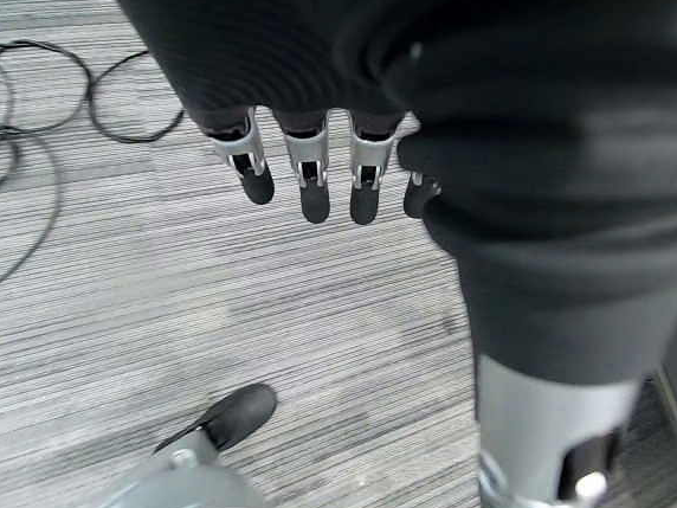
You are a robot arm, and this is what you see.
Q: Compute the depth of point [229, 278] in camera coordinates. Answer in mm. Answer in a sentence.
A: The picture puts point [229, 278] at a depth of 610 millimeters.
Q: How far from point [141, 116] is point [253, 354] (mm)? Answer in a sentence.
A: Measured point to point, point [253, 354] and point [141, 116] are 451 millimeters apart.
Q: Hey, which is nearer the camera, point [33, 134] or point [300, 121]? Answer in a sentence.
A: Checking point [33, 134] against point [300, 121], the one with less depth is point [300, 121].
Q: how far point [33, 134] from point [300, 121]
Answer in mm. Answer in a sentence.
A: The 3D distance between point [33, 134] and point [300, 121] comes to 696 millimeters.
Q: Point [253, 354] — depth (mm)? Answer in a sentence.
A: In this image, the depth of point [253, 354] is roughly 585 millimeters.
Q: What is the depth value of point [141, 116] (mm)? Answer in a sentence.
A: The distance between the camera and point [141, 116] comes out to 654 millimeters.
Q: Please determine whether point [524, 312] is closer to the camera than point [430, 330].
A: Yes
